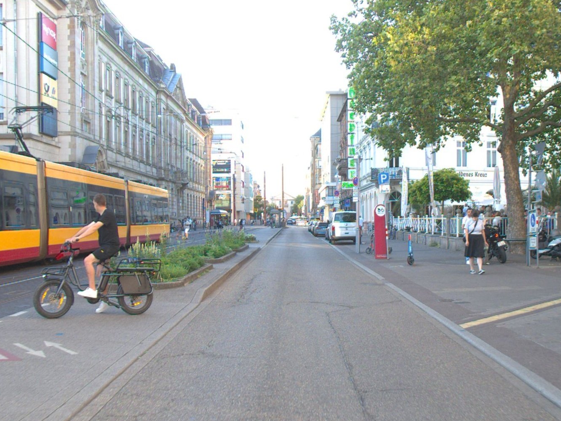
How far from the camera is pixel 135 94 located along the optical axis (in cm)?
7435

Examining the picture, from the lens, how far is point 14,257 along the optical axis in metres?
19.4

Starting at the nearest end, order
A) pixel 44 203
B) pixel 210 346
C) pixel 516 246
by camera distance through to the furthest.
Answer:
pixel 210 346 → pixel 44 203 → pixel 516 246

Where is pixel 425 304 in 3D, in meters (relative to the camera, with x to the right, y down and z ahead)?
(2.79, 1.72, 12.93)

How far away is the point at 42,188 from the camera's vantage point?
2186 centimetres

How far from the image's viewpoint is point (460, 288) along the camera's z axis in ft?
50.0

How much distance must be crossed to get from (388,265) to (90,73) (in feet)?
133

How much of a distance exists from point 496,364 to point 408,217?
38094 mm

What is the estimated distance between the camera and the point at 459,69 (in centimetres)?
2413

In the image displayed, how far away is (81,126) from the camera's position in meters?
53.7

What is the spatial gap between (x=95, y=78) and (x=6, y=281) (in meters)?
41.9

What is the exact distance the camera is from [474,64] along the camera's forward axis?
65.5 ft

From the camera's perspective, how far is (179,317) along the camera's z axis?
1107 cm

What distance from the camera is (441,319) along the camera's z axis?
10666 millimetres

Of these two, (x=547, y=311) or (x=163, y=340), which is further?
(x=547, y=311)

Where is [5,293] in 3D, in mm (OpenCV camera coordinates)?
(-5823, 1690, 14642)

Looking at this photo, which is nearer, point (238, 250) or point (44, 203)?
point (44, 203)

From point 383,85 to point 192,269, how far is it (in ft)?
38.5

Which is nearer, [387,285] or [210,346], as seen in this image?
[210,346]

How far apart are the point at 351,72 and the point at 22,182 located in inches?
483

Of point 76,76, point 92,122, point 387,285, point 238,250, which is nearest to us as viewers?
point 387,285

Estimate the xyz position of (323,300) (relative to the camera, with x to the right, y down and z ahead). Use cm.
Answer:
(86, 169, 1336)

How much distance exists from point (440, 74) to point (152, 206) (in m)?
21.5
